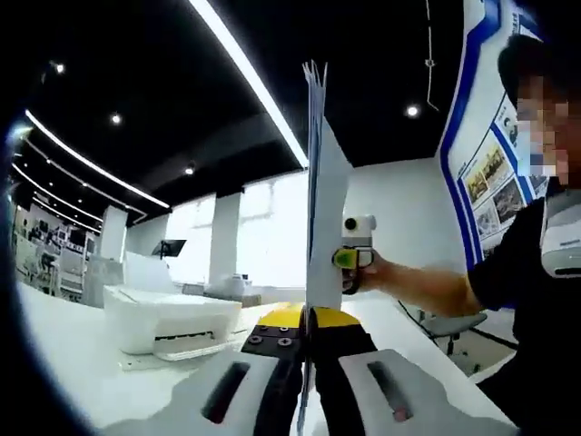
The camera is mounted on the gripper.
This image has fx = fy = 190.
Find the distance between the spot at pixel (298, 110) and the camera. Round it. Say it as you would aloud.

Two hundred fifteen centimetres

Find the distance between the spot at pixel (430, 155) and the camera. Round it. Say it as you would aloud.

Two hundred forty-four centimetres

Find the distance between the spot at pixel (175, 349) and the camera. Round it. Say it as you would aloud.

Thirty-two centimetres

